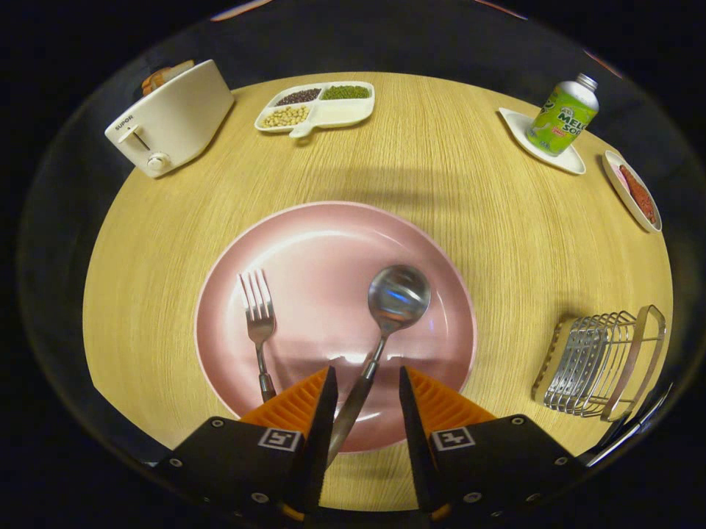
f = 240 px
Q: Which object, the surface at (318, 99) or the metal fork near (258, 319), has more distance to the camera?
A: The surface at (318, 99).
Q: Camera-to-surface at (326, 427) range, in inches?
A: 3.4 inches.
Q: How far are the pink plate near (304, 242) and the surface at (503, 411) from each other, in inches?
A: 9.4 inches.
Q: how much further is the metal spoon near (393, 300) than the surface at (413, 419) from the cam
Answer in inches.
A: 2.9 inches.
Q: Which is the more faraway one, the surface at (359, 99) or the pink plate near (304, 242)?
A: The surface at (359, 99).
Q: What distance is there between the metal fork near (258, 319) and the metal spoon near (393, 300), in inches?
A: 4.1 inches.
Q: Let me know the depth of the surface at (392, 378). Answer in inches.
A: 6.0 inches.
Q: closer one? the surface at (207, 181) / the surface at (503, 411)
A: The surface at (503, 411).
